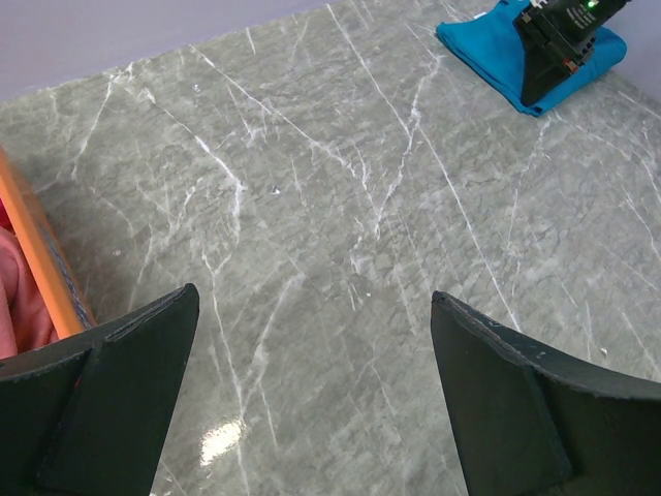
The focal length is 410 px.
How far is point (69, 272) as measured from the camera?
36.8cm

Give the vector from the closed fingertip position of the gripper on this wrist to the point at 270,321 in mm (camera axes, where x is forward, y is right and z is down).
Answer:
(236, -50, 50)

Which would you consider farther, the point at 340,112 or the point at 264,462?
the point at 340,112

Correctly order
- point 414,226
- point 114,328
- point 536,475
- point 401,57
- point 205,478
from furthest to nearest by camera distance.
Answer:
point 401,57 > point 414,226 > point 205,478 > point 114,328 > point 536,475

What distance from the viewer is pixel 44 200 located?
0.425 metres

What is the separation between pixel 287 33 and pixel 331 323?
1.516 feet

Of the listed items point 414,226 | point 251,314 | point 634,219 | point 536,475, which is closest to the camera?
point 536,475

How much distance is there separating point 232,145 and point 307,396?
30.5 cm

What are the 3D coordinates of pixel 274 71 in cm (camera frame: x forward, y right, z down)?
(56.4, -7.7, -25.0)

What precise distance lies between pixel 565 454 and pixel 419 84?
59.5 cm

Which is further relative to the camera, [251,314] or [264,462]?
[251,314]

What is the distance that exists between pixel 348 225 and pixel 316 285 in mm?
82

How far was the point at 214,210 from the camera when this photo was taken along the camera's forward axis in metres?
0.441

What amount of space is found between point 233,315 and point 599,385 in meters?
0.349

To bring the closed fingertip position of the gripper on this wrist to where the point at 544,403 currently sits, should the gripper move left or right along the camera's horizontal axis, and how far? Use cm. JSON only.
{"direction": "right", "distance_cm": 4.4}

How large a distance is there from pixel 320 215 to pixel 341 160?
8.6cm

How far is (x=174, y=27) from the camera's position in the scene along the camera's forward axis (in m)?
0.550

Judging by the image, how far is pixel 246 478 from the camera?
0.320m

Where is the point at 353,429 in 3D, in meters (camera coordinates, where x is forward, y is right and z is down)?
(0.346, 0.021, 0.154)

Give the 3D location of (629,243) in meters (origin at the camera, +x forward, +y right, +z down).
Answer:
(0.478, 0.360, -0.009)

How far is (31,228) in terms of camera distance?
0.751 ft

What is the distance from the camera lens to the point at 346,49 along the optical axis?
0.607 meters

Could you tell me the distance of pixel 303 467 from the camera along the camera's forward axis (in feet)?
1.075

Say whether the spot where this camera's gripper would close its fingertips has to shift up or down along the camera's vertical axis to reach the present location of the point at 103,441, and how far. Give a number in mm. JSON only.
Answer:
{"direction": "down", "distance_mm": 25}

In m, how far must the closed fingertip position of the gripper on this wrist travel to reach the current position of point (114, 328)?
0.068

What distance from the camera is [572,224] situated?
0.483 m

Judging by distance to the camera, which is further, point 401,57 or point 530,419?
point 401,57
